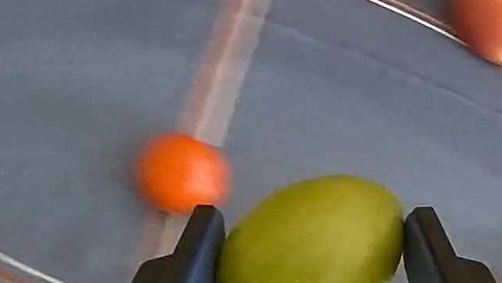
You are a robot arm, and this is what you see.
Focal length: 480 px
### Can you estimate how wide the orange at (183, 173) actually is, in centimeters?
~4.2 centimeters

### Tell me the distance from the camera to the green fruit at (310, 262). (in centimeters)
~9.8 centimeters

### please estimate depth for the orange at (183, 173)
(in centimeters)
~19.9 centimeters

